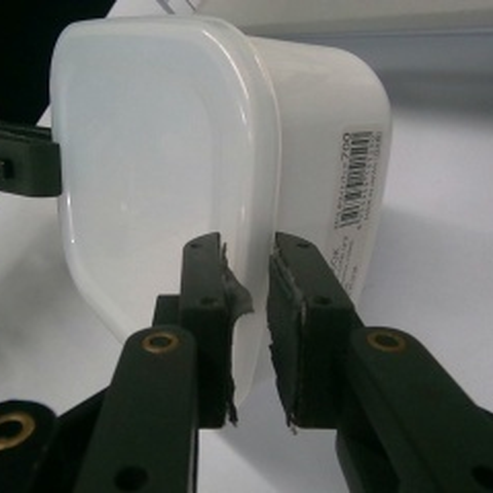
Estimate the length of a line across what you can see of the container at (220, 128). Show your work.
Actual size ~ 13.3 cm
Opposite edges: (64, 179), (373, 236)
Size in the image = sqrt((373 - 64)**2 + (236 - 179)**2) = 314 px
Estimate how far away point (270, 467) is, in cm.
17.4
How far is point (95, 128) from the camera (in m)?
0.177
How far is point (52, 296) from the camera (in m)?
0.320
